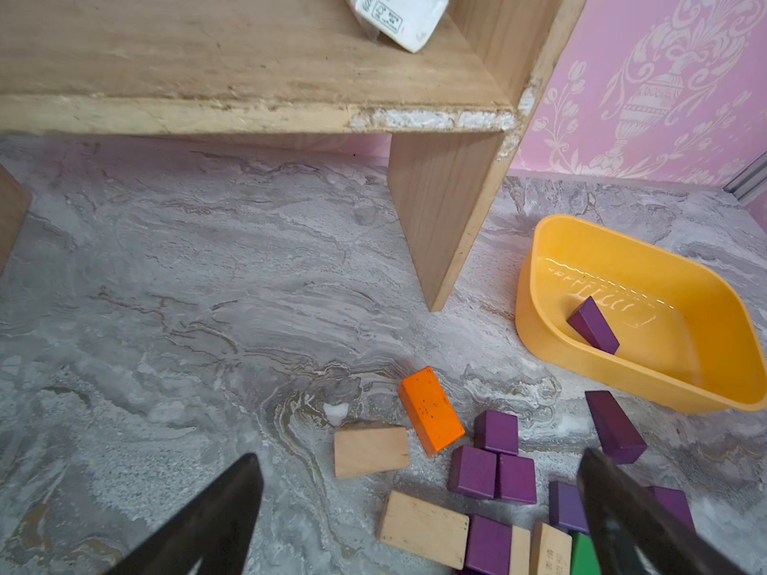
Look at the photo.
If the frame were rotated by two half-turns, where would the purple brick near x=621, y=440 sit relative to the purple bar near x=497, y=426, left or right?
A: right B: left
A
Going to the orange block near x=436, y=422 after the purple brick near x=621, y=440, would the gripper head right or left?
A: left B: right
A
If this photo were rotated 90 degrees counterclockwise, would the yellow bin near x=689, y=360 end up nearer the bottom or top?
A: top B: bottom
A
